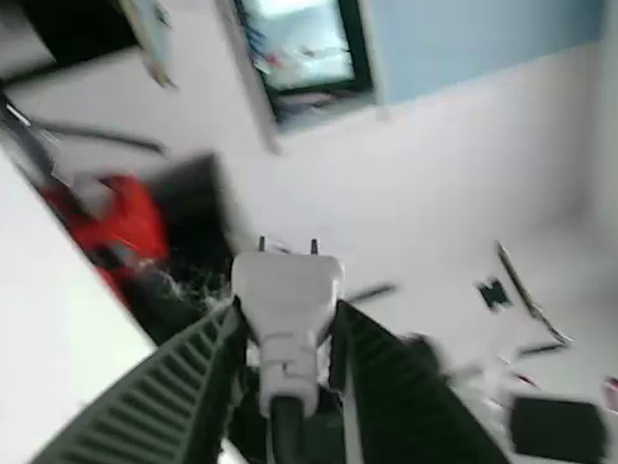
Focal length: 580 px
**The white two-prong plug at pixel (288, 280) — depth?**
12.7cm.

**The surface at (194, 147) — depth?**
197.1cm.

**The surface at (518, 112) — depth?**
215.1cm.

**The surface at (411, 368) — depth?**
10.6cm.

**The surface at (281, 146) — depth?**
203.6cm.

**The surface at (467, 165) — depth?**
227.3cm.

